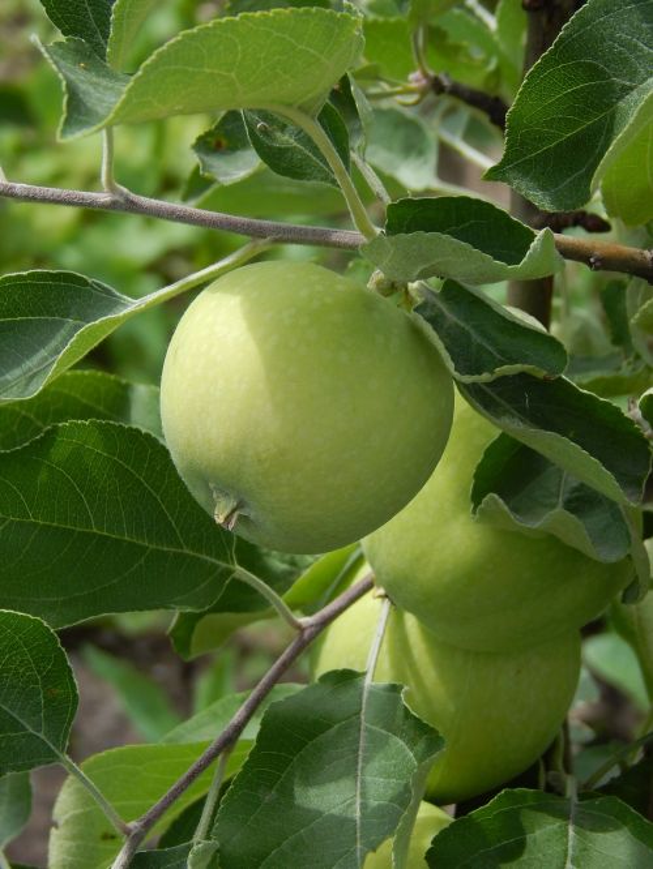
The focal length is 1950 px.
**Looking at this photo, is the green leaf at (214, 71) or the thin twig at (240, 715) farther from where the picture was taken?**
The thin twig

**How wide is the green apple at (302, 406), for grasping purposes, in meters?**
0.067 meters

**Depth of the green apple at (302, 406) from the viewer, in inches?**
17.5 inches

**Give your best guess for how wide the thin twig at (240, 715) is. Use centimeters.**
0.4 centimeters

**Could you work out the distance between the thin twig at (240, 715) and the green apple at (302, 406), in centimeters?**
12.5 centimeters

